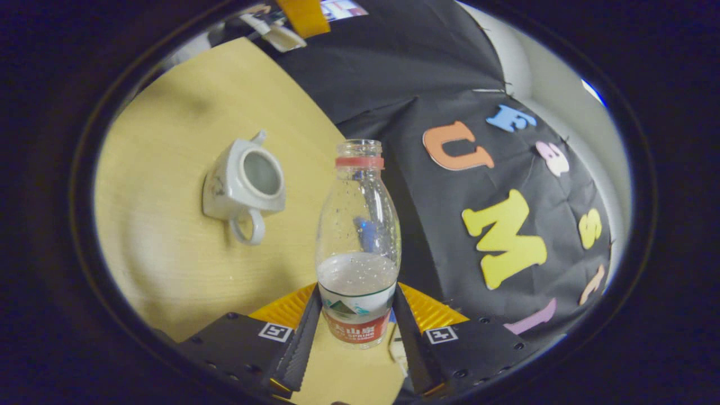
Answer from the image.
How much further from the lens than the spot at (243,262) is the spot at (480,146)? -> Roughly 55.2 cm.
The spot at (438,268) and the spot at (482,108): distance? -> Roughly 114.1 cm.
Say how far the teapot near (243,183) is from the spot at (269,196). -> Roughly 2.6 cm.
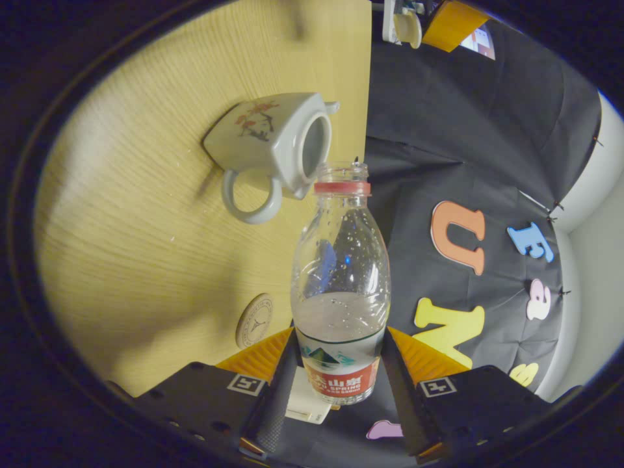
The teapot near (278,143) and the bottle near (341,260): distance? -> Roughly 7.1 cm.
Say how far the spot at (179,274) is from the spot at (481,306). -> Roughly 87.1 cm.
